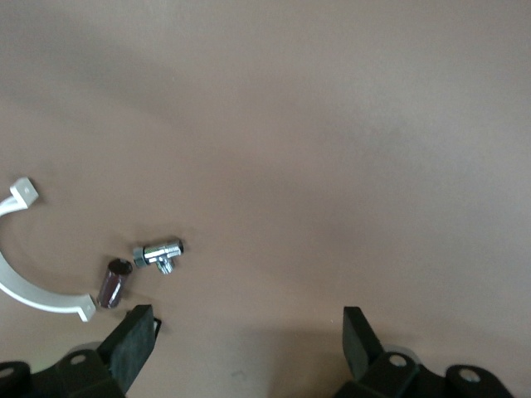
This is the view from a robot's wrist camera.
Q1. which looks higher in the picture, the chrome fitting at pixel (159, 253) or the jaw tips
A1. the chrome fitting at pixel (159, 253)

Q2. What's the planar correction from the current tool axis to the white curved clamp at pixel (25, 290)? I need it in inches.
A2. left by 11.9 in / down by 2.9 in

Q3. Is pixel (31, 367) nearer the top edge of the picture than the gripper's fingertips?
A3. no

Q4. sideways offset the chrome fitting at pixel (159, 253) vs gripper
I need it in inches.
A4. left by 4.8 in

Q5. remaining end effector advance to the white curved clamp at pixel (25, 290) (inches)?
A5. 9.5 in

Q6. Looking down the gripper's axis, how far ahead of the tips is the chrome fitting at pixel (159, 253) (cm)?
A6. 22.3 cm

